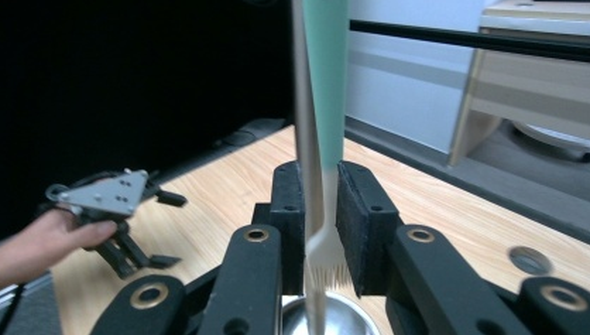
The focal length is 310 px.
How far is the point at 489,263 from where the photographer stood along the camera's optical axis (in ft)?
1.366

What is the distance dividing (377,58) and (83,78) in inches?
52.55

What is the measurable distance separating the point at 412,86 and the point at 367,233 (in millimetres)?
1640

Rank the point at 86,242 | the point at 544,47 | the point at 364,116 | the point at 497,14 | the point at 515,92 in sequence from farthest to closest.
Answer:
1. the point at 364,116
2. the point at 515,92
3. the point at 497,14
4. the point at 544,47
5. the point at 86,242

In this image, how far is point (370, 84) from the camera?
173.3 centimetres

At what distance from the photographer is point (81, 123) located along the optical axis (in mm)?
1050

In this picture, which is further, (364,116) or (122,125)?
(364,116)

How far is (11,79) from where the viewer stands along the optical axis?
86.7 centimetres

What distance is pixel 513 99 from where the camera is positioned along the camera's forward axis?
127.4 cm

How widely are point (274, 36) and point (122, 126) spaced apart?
2.727ft

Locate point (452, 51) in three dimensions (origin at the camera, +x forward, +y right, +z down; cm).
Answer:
(134.2, 69.2, -50.9)

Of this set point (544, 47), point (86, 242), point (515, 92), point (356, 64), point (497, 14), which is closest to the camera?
point (86, 242)

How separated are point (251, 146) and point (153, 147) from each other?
0.769 m

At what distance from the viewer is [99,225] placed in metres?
0.347

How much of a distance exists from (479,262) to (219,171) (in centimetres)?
48.1

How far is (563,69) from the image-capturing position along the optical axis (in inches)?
44.08

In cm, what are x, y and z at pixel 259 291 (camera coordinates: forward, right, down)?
(5.2, -0.6, 2.1)

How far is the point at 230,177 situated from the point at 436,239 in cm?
57.6

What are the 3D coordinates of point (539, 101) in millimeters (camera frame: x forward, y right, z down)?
(1210, 970, -263)

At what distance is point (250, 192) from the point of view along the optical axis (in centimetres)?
57.7

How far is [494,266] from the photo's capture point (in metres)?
0.413

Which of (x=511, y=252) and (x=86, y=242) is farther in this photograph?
(x=511, y=252)
